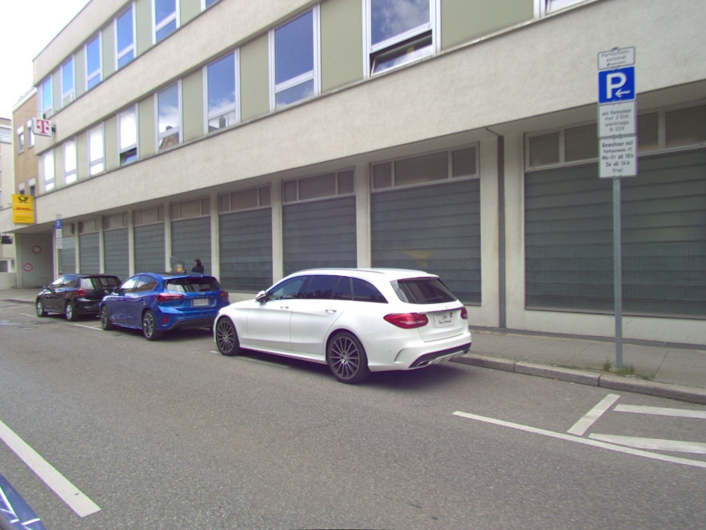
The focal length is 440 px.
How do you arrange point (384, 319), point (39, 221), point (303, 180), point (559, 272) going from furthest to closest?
point (39, 221), point (303, 180), point (559, 272), point (384, 319)

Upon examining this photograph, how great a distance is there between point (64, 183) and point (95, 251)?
410 centimetres

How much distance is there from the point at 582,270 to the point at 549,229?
95 cm

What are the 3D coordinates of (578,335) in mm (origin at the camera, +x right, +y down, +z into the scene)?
(4054, 1240, 8010)

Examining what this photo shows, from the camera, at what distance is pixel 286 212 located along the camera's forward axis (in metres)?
13.3

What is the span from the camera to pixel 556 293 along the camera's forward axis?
849 centimetres

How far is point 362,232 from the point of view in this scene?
1126cm

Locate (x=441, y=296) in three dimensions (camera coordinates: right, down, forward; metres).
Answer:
(1.08, 0.37, 5.42)

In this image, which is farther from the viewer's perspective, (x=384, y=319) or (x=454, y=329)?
(x=454, y=329)

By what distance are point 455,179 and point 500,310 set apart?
9.47ft

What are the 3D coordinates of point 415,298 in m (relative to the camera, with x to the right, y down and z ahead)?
(0.74, 0.39, 5.27)

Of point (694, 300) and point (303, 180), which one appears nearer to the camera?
point (694, 300)

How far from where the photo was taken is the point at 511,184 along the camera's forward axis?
29.1 ft

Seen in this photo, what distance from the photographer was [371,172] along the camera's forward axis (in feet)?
36.7

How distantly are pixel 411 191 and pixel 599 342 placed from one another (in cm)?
498

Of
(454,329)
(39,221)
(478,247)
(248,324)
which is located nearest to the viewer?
(454,329)

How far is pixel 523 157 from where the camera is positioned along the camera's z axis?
8.75 m

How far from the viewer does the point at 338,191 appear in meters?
11.9

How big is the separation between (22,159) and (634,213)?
37263 millimetres

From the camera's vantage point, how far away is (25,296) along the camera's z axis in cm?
2659

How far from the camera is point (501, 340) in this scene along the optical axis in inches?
313

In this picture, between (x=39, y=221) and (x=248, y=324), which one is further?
(x=39, y=221)

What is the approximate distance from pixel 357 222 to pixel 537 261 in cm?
450
